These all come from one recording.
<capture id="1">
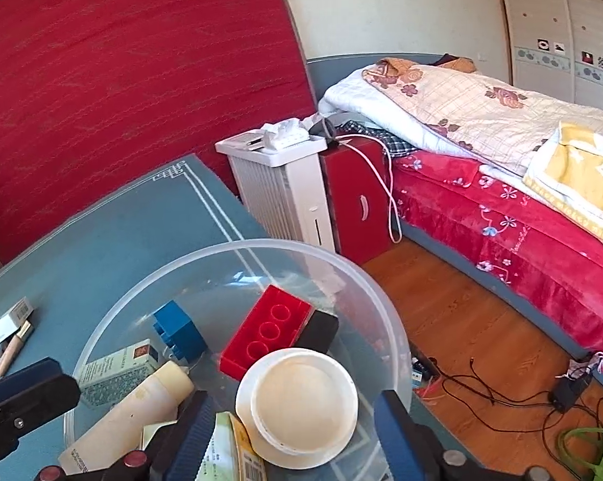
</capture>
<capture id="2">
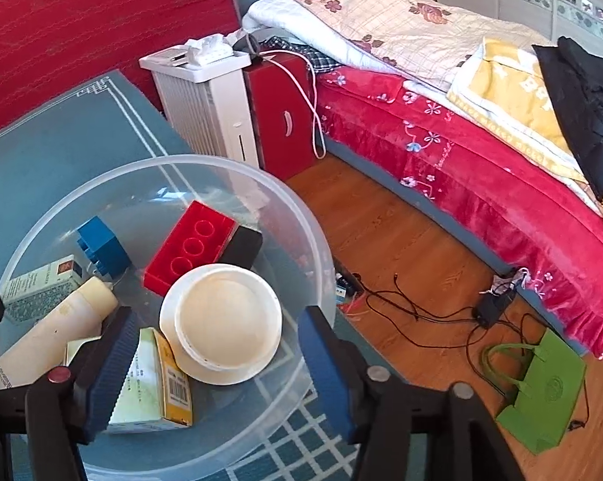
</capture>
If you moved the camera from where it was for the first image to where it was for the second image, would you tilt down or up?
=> down
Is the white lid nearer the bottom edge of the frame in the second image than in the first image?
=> no
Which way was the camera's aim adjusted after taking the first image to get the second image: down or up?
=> down
